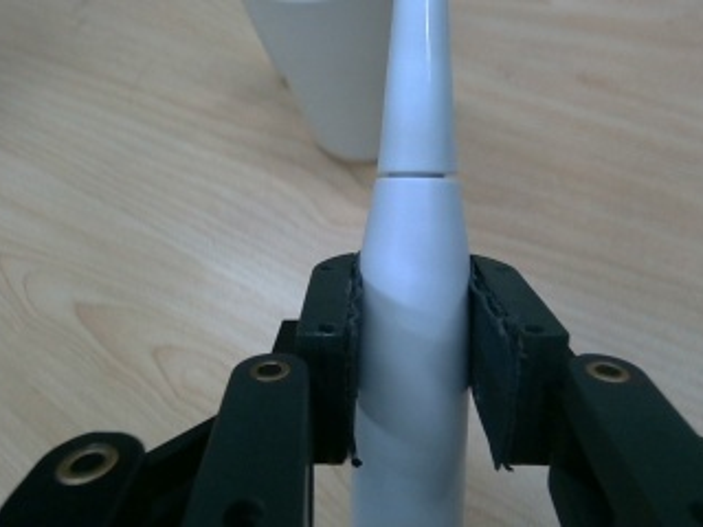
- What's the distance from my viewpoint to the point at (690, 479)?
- 4.9 centimetres
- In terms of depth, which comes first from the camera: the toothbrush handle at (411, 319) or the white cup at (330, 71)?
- the toothbrush handle
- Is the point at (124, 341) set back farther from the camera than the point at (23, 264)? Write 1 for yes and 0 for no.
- 0
